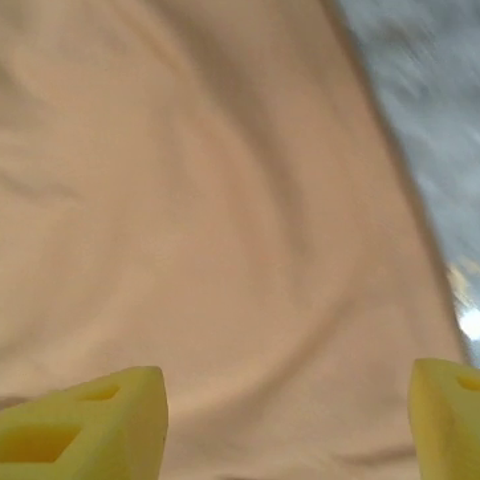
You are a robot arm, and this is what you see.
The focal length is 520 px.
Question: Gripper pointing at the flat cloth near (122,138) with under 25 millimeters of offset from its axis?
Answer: No

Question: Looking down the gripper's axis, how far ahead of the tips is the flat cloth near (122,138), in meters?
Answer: 0.114 meters

